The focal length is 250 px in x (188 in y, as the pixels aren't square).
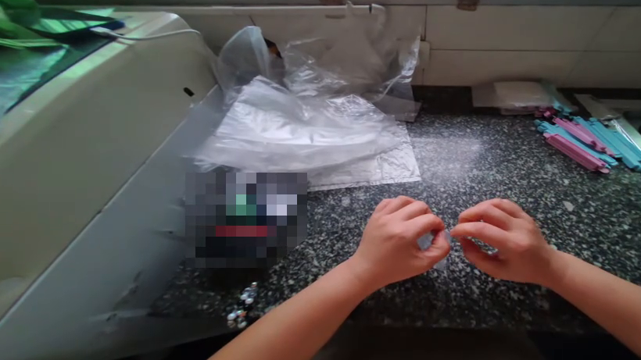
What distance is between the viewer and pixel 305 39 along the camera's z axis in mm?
457

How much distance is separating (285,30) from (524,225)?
586 mm

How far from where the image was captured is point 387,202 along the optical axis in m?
0.261

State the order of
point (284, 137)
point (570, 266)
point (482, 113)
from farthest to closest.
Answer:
1. point (482, 113)
2. point (284, 137)
3. point (570, 266)

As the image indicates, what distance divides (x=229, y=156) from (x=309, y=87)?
21.1cm

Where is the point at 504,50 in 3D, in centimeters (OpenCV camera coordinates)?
(35.8, -35.4, 39.1)

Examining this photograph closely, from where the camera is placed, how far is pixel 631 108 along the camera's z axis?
319 millimetres

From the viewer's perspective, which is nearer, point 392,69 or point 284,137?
point 284,137

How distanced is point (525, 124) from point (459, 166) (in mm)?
205

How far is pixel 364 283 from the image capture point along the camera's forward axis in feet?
0.773

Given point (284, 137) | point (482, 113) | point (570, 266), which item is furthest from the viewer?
point (482, 113)

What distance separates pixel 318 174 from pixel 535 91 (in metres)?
0.485

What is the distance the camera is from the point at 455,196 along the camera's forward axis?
329 millimetres

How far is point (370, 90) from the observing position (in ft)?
1.650

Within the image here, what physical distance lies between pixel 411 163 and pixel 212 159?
1.018ft

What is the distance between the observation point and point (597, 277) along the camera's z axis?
6.63 inches

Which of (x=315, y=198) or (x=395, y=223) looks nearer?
(x=395, y=223)

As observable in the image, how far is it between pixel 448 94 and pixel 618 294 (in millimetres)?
524

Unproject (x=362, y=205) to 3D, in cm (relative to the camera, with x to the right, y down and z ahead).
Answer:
(6.1, 5.1, 36.8)

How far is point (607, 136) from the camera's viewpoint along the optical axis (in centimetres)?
29.4

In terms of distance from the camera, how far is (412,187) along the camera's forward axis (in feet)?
1.191

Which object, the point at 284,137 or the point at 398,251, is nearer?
the point at 398,251

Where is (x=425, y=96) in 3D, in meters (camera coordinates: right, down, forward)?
(0.229, -0.256, 0.512)
